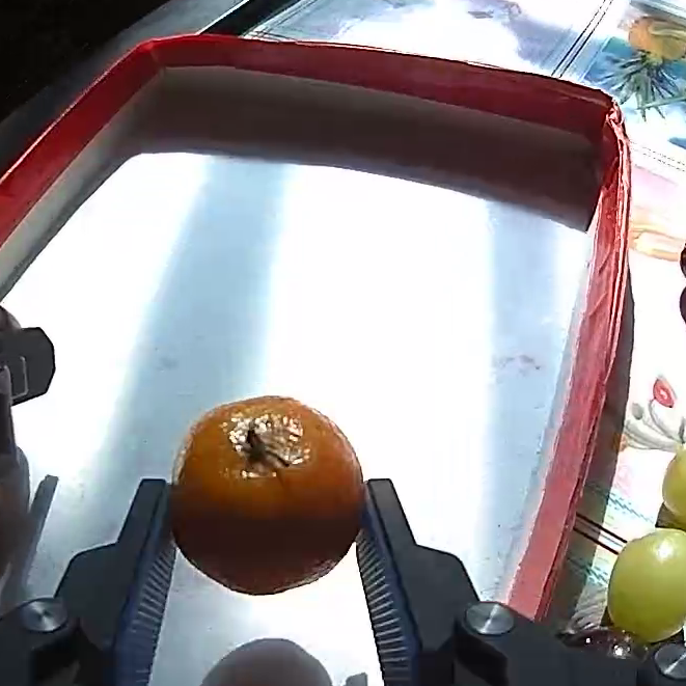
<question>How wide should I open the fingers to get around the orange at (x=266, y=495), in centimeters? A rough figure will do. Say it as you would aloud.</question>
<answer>three centimetres</answer>
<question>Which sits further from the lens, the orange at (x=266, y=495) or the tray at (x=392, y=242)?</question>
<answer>the tray</answer>
